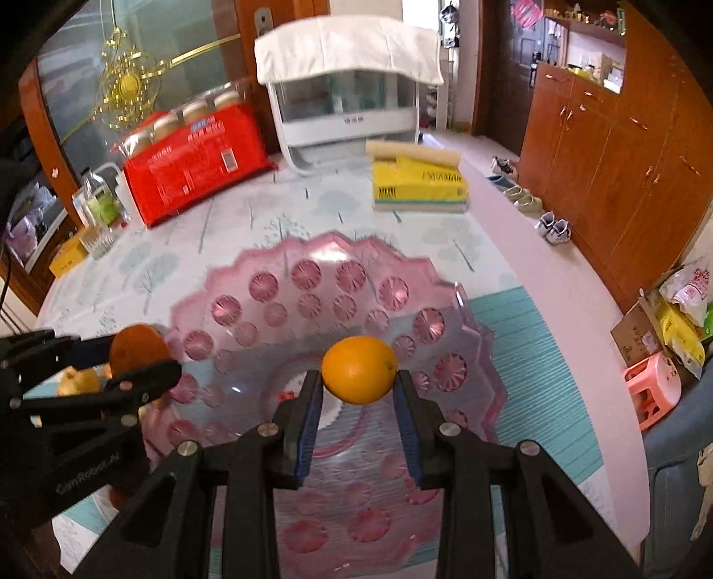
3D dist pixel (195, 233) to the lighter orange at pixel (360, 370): 426 millimeters
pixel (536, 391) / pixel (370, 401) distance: 198 millimeters
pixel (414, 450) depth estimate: 77 millimeters
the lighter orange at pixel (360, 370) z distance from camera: 110 millimeters
